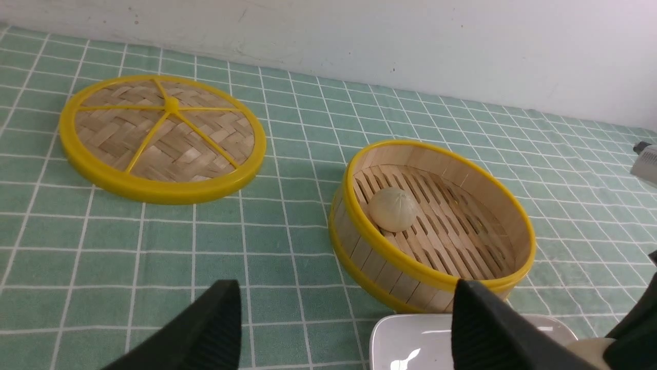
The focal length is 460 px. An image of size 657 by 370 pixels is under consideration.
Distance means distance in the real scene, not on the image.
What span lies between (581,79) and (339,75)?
49.1 cm

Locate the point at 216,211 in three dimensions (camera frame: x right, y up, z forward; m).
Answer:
(-0.120, -0.022, 0.482)

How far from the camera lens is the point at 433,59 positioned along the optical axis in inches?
32.18

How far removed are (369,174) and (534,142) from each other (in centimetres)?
43.5

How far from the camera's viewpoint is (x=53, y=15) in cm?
64.7

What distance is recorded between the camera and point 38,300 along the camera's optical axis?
35.5 cm

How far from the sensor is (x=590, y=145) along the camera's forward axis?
0.924 metres

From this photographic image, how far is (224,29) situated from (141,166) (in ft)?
1.079

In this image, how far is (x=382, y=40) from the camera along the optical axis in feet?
2.527

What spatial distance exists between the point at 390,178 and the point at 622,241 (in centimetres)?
38.3

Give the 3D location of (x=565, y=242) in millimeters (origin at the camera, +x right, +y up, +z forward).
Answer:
(320, -71, 637)

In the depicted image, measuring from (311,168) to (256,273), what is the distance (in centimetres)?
18.8

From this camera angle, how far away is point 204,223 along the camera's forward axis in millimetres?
464

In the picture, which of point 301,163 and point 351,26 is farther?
point 351,26

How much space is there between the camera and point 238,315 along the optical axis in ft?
0.387

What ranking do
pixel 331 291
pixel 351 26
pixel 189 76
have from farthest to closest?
pixel 351 26, pixel 189 76, pixel 331 291

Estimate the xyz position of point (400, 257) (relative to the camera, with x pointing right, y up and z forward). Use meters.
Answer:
(0.064, -0.062, 0.430)

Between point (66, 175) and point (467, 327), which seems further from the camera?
point (66, 175)

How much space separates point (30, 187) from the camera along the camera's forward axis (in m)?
0.433

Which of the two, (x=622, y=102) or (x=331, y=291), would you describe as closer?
(x=331, y=291)

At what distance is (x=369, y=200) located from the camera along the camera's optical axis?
0.530 m

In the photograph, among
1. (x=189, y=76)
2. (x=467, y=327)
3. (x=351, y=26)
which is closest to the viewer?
(x=467, y=327)

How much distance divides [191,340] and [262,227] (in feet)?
1.311
